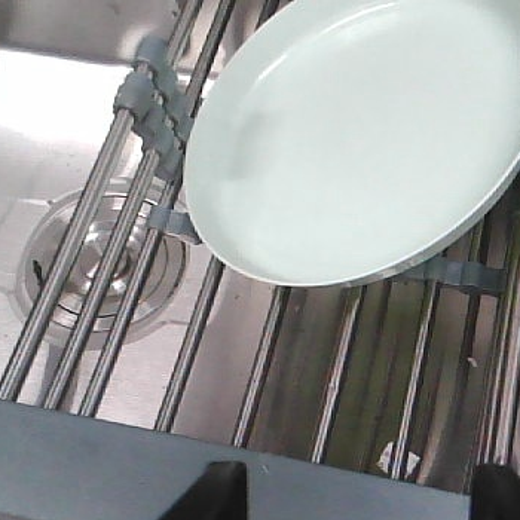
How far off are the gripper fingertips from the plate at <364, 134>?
28 cm

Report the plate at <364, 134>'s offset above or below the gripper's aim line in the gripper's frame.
up by 3 cm

